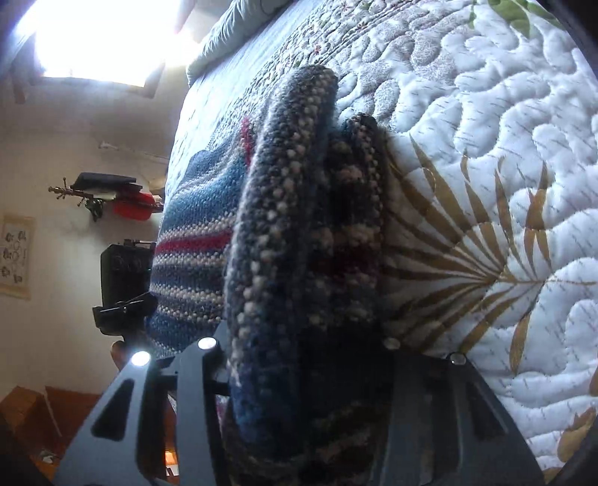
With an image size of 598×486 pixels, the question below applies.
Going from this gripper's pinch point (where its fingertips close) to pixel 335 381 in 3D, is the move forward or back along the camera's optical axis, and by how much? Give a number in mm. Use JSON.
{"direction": "back", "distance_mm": 60}

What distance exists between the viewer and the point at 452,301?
0.07m

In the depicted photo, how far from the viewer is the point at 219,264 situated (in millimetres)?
115

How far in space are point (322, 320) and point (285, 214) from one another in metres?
0.04

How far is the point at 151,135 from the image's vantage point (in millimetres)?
2028

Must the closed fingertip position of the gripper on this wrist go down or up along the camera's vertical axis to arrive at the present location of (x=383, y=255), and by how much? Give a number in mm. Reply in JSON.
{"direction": "up", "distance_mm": 32}

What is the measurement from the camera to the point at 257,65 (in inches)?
13.05

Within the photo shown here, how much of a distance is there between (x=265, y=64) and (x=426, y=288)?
386 mm

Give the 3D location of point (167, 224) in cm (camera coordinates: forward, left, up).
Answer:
(16.0, 10.6, 1.7)

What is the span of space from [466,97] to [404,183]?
0.06 metres

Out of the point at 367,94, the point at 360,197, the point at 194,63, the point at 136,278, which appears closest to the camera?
the point at 360,197

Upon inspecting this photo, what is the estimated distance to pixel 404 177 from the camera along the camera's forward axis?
0.09 m

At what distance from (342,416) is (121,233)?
9.021 ft

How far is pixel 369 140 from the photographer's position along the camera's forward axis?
99mm

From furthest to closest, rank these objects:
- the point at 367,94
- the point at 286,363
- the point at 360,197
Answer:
the point at 367,94, the point at 360,197, the point at 286,363

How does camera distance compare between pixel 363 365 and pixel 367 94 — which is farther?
pixel 367 94

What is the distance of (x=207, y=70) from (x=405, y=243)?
1.25m

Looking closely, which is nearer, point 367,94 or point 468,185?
point 468,185

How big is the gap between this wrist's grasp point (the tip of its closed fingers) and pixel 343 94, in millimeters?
143

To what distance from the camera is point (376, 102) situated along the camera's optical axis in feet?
0.36

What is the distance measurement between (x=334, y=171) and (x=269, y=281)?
56 mm

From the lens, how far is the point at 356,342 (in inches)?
3.03

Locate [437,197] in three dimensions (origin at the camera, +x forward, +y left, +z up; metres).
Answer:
(0.079, -0.055, 0.019)

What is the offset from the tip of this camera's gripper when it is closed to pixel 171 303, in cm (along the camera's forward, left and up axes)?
(0.4, 8.8, -0.2)

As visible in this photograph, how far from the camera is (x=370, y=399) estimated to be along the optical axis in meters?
0.07

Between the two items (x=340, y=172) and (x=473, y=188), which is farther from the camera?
(x=340, y=172)

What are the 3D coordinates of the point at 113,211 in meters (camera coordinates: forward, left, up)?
(1.889, 2.071, 0.371)
